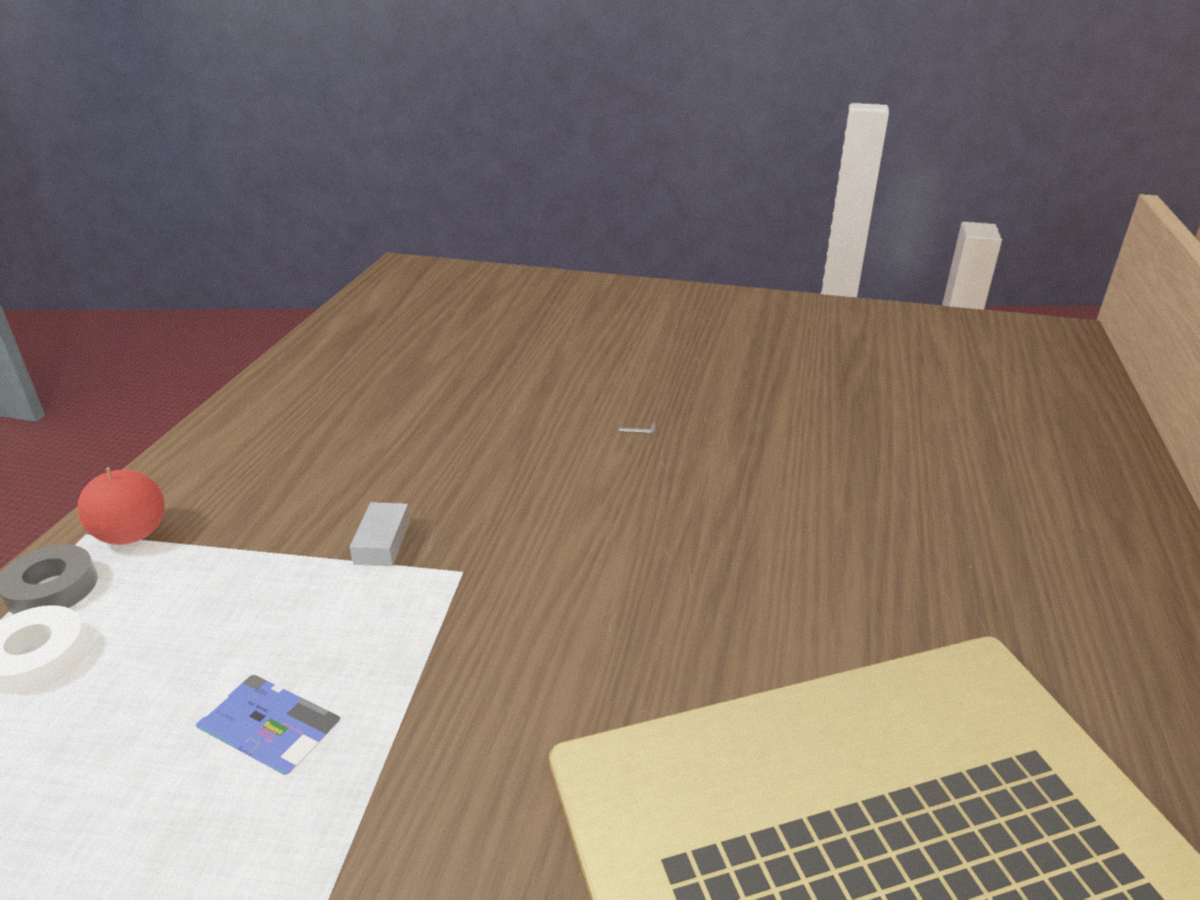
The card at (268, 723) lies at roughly 61.3 cm from the camera.
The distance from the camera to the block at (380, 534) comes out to 75.7 cm.
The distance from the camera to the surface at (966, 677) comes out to 63.5 cm.
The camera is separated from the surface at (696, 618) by 70.2 cm.
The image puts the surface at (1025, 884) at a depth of 50.6 cm.
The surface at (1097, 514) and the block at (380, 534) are 64.9 cm apart.
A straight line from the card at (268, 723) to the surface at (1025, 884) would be 48.9 cm long.
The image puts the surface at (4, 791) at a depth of 56.9 cm.
